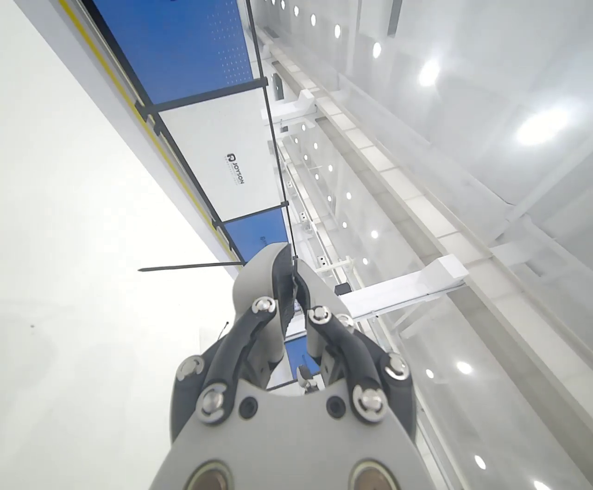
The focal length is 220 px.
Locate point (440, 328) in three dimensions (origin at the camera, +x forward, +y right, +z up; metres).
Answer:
(3.529, 2.499, -1.168)

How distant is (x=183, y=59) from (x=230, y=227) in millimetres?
1557

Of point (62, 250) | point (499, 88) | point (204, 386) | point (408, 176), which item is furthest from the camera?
point (408, 176)

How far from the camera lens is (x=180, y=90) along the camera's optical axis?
1.715 metres

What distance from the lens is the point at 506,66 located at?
2.017 metres

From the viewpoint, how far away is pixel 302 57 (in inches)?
221.08

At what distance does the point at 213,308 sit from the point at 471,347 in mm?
3987

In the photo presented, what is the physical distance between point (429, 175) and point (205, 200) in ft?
10.662

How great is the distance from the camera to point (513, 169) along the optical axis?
86.47 inches

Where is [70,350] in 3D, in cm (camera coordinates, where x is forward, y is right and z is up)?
(16.2, -17.8, -7.2)

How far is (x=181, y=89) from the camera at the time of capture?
5.617 feet

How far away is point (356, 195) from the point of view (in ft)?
15.724

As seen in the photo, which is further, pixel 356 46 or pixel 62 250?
pixel 356 46

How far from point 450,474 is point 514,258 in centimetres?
386.0

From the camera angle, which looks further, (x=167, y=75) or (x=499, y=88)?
(x=499, y=88)

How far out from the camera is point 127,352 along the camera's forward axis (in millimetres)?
217

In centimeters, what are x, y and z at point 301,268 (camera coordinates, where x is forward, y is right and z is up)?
(11.8, 0.5, -0.6)

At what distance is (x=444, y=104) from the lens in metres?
2.717

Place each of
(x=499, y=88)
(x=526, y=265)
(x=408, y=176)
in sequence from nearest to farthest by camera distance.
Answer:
(x=499, y=88)
(x=526, y=265)
(x=408, y=176)

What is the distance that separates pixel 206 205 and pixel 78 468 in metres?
2.646

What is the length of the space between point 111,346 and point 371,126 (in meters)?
4.973

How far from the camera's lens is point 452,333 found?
3326 millimetres
